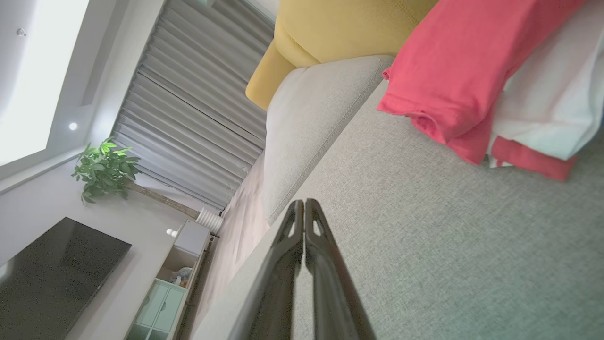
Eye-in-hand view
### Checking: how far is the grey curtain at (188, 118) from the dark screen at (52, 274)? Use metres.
2.419 m or so.

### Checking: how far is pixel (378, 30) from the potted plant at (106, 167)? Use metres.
3.432 m or so.

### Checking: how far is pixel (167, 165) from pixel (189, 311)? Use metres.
2.316 m or so.

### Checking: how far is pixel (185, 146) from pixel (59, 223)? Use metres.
1.824 m or so.

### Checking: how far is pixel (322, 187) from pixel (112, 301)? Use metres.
2.718 m or so.

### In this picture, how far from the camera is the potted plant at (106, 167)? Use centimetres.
278.9 cm, roughly.

